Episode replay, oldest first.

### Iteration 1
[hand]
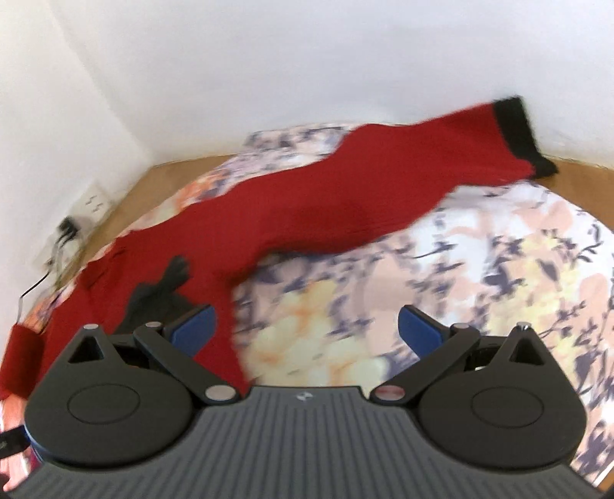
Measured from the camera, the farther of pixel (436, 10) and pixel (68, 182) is pixel (68, 182).
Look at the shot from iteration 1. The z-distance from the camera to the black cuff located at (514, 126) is 9.3 inches.
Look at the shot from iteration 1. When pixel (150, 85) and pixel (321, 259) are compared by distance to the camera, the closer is pixel (321, 259).

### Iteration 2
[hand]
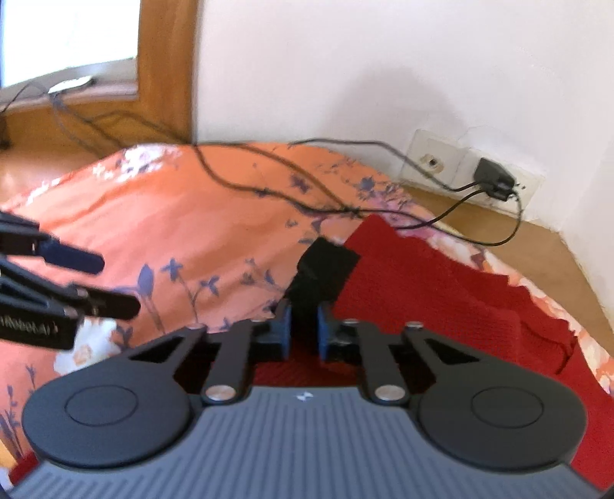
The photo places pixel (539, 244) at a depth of 16.1 inches.
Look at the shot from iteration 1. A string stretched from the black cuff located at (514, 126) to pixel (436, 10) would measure 6.0 inches.
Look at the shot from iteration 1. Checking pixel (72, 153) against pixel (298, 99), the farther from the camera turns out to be pixel (72, 153).
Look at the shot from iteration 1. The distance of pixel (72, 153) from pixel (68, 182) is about 2.9 inches.
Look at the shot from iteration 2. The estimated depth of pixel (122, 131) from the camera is 15.2 inches.
